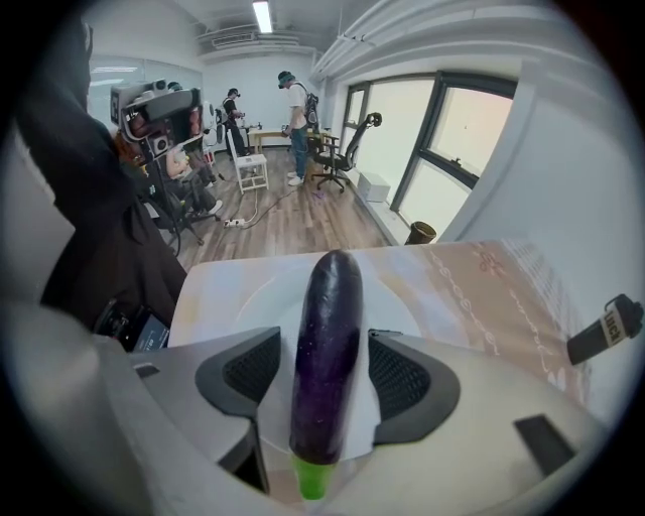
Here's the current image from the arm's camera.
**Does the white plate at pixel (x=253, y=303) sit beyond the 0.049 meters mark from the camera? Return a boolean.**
true

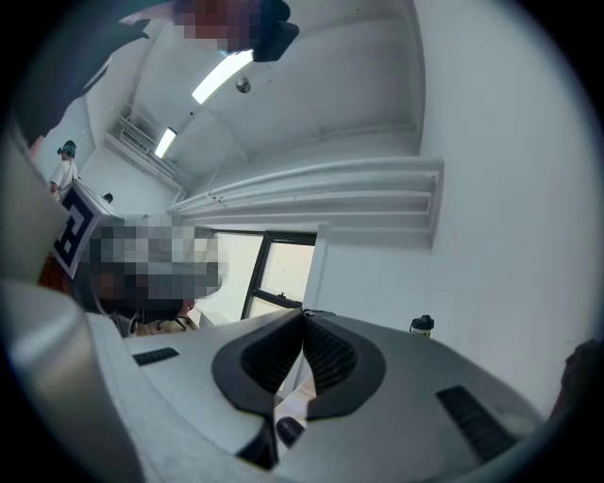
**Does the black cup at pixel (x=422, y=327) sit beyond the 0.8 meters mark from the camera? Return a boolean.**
false

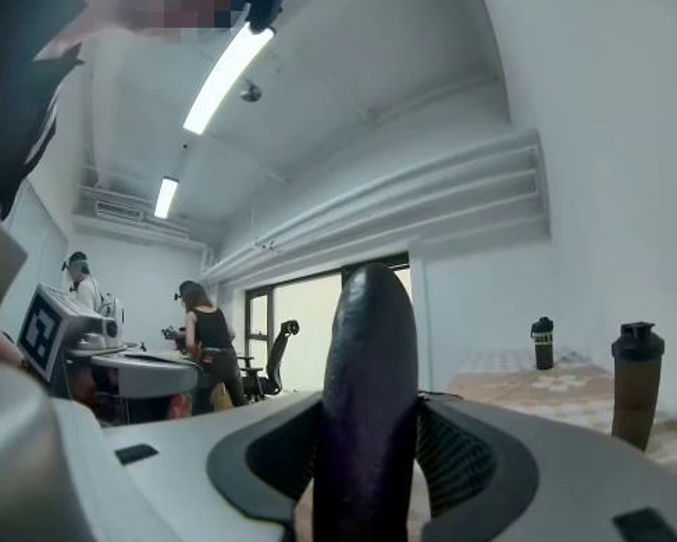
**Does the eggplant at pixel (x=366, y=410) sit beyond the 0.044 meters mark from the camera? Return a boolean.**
true

